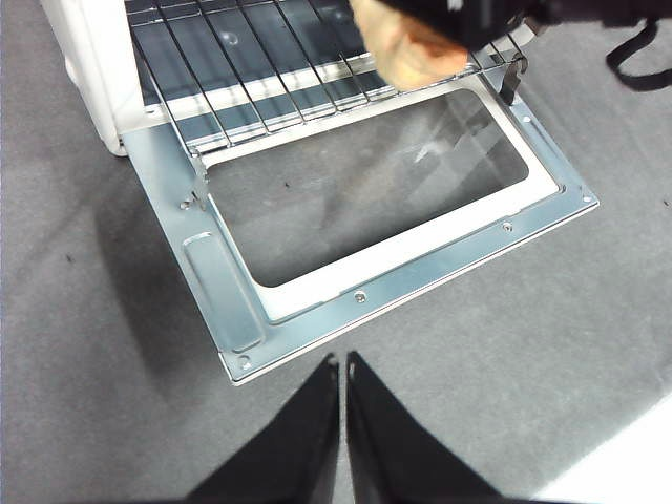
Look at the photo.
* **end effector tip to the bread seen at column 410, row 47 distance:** 19.1 cm.
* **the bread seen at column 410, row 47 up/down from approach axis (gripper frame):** Up 8.5 cm.
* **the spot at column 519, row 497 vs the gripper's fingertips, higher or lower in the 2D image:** Lower.
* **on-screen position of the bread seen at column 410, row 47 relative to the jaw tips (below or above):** Above.
